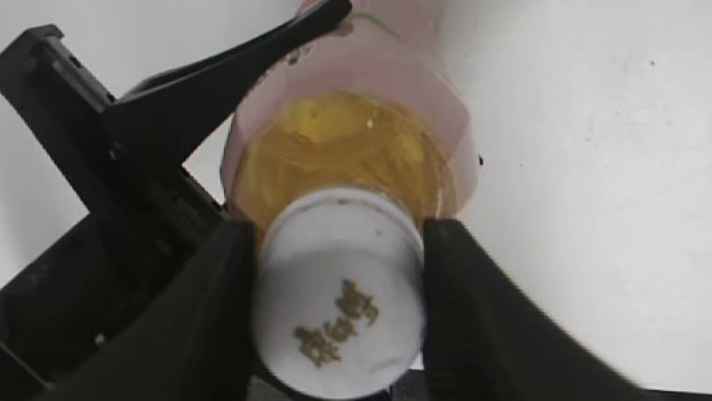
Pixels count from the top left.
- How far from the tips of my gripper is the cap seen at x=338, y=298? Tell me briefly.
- Right now, the cap seen at x=338, y=298 is 11 millimetres from the gripper tips.
